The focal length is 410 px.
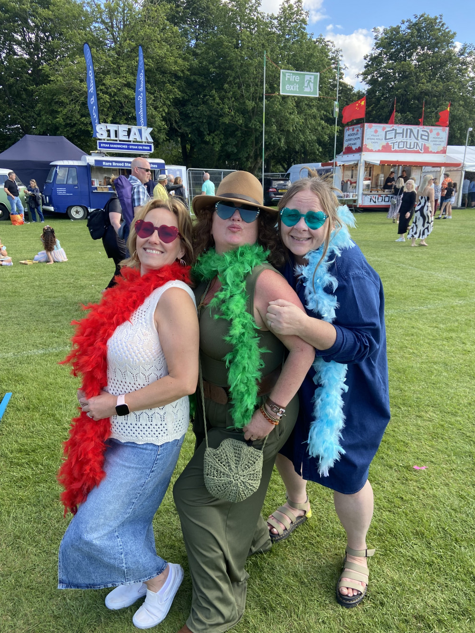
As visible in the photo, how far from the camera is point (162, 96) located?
1086 inches

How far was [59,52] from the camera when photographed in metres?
29.2

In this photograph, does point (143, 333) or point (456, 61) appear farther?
point (456, 61)

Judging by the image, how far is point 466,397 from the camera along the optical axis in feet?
11.7

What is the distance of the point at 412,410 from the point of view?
343 cm

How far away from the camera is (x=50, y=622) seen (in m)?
1.79

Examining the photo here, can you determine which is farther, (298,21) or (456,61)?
(456,61)

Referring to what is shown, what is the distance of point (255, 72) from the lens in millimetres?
27688

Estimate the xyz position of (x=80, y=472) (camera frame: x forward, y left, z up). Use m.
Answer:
(1.68, 0.65, -0.64)

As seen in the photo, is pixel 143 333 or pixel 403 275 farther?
pixel 403 275

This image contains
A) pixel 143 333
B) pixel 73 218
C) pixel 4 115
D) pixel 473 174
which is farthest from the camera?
pixel 4 115

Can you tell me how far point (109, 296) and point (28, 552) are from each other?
4.78ft

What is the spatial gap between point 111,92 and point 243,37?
33.1 ft

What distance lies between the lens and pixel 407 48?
36906 mm

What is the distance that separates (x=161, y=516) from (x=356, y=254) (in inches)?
73.9

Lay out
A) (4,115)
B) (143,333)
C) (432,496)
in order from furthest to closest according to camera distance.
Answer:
(4,115) → (432,496) → (143,333)

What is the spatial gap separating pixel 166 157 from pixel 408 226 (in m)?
26.2

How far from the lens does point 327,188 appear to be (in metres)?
1.75

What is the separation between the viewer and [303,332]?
1.53 meters

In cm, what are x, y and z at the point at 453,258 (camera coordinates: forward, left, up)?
(943, -501, 135)

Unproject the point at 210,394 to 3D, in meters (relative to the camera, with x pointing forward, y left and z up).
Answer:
(1.80, 0.12, -0.34)

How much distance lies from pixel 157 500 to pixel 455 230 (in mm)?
15348

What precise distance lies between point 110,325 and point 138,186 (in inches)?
149
